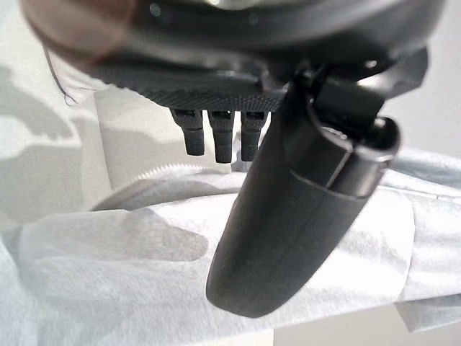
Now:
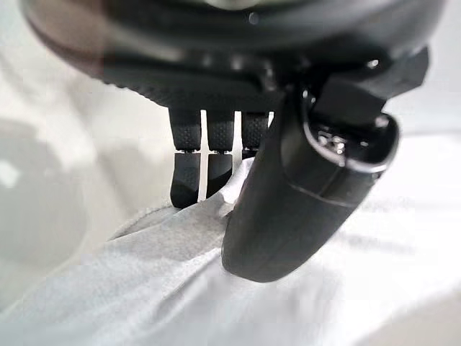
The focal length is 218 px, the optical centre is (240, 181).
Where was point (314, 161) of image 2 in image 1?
on the gripper
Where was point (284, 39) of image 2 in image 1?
on the gripper
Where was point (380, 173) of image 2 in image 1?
on the gripper
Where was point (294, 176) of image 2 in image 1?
on the gripper
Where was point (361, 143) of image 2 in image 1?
on the gripper
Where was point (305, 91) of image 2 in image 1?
on the gripper
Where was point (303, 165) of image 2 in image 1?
on the gripper
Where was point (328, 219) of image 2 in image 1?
on the gripper
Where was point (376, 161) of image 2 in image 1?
on the gripper
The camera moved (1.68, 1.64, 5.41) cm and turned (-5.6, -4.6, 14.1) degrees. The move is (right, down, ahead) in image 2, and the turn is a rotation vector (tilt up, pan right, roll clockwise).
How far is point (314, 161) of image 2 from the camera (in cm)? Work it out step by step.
Same point in image 1: it moves with the camera, so can't triangulate
Depth by eye ≈ 5.3 cm
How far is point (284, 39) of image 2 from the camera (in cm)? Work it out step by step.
Same point in image 1: it moves with the camera, so can't triangulate
Depth by eye ≈ 4.7 cm
